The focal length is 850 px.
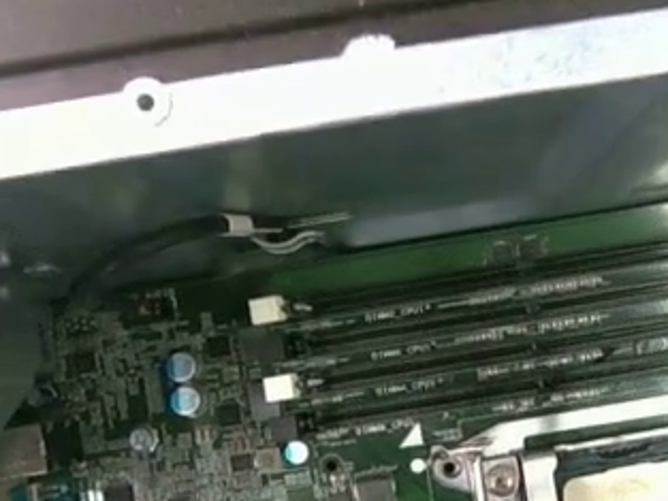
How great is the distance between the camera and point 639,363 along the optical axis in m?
0.225

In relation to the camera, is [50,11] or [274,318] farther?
[274,318]

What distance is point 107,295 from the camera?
238mm

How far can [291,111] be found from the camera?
0.088 m

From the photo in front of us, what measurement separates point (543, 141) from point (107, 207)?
8.1 centimetres

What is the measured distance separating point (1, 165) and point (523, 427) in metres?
0.169

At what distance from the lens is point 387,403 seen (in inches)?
8.97

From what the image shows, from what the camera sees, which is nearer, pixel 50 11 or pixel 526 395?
pixel 50 11

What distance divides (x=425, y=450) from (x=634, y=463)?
5.6 cm

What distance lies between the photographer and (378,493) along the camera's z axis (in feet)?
0.717

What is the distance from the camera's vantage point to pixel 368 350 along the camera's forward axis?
0.229 metres

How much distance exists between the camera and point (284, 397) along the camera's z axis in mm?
214

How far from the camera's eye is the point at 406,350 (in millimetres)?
229

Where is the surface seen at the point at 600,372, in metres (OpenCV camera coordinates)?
(0.073, 0.033, 0.226)

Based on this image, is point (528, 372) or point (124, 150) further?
point (528, 372)

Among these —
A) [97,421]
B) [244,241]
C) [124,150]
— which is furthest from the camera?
[97,421]

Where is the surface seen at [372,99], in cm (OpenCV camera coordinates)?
(0.4, -1.5, 8.8)

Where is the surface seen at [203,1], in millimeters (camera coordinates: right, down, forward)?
(-13, -24, 88)

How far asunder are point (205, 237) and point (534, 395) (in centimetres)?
10.0

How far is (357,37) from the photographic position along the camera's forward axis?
88 millimetres

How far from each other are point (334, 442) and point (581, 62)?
6.31 inches

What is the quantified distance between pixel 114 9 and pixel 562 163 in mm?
111

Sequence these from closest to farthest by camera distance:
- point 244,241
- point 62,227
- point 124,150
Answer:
point 124,150 → point 62,227 → point 244,241
